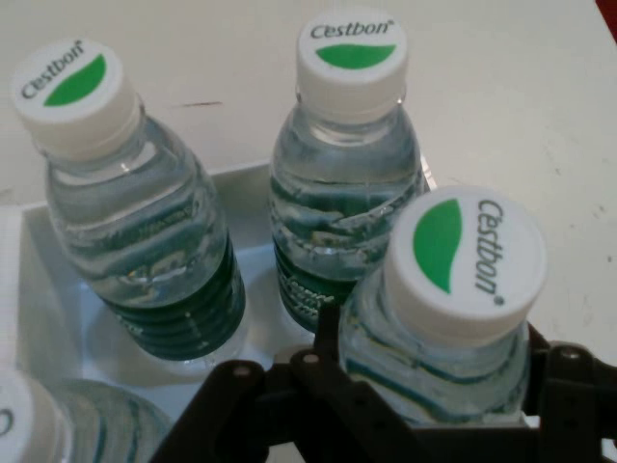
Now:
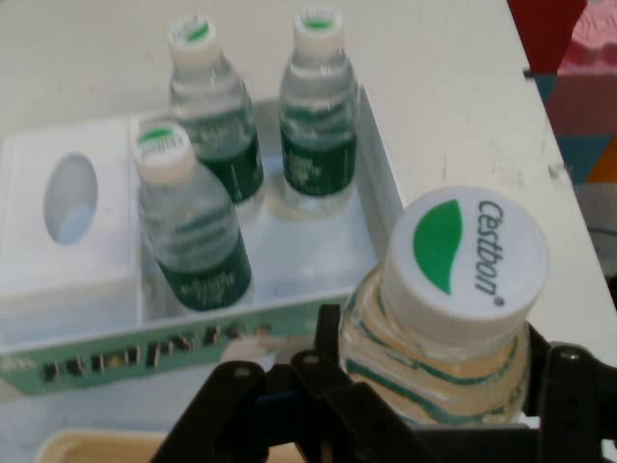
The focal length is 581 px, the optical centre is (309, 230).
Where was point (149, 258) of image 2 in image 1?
out of view
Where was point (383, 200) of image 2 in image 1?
hidden
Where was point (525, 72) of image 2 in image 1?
out of view
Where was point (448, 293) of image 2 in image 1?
moved
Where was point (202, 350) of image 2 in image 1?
out of view
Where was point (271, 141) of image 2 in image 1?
[256, 226]
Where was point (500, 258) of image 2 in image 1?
moved
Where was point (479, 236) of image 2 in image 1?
moved
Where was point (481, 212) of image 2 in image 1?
moved
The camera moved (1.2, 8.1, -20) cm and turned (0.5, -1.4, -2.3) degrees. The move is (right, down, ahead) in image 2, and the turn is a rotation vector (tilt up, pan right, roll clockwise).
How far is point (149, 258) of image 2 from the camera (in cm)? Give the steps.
Same point in image 1: out of view, so can't triangulate
Depth by eye ≈ 42.1 cm
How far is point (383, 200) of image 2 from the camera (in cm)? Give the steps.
Same point in image 1: hidden, so can't triangulate
Depth by eye ≈ 47.9 cm
